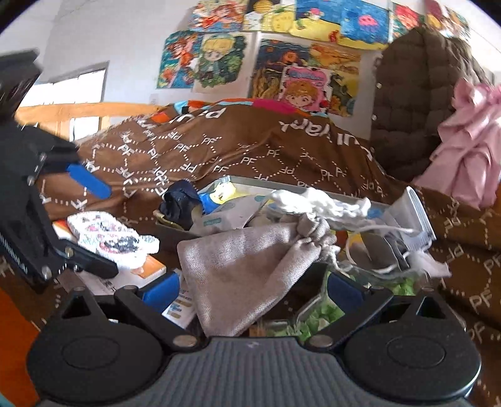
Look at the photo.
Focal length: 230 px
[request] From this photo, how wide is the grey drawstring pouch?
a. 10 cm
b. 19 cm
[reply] a
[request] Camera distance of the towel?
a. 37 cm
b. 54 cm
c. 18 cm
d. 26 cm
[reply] c
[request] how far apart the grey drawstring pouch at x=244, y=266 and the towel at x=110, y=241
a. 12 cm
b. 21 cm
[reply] a
